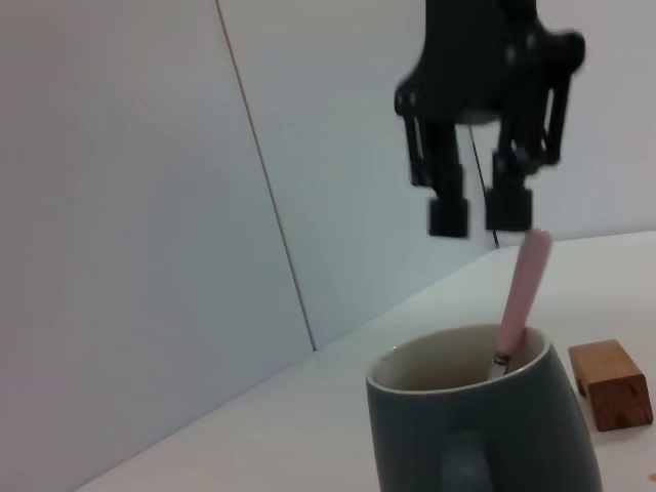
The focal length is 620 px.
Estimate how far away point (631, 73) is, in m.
0.773
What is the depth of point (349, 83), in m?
0.719
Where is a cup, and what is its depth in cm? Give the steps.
Location: (482, 432)
Edges: (369, 408), (578, 408)
Span in pixels = 578 − 369 = 209 px
Physical span ≈ 8.2 cm
Distance from the camera = focal length × physical span ÷ span in pixels = 620 × 8.2 ÷ 209 = 24.3 cm
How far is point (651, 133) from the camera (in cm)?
77.8
